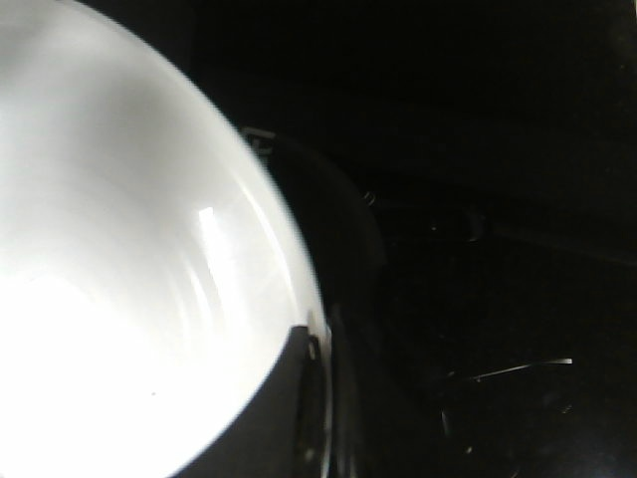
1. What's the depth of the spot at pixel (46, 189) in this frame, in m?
The depth is 0.158 m.
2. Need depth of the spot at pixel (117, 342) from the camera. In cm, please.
16.0 cm or so.
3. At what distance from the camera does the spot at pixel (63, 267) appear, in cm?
It's about 16.0 cm away.
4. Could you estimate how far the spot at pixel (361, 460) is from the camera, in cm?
About 6.3 cm from the camera.
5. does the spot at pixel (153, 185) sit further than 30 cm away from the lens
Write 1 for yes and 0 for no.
0
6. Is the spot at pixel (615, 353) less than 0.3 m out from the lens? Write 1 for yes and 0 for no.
1
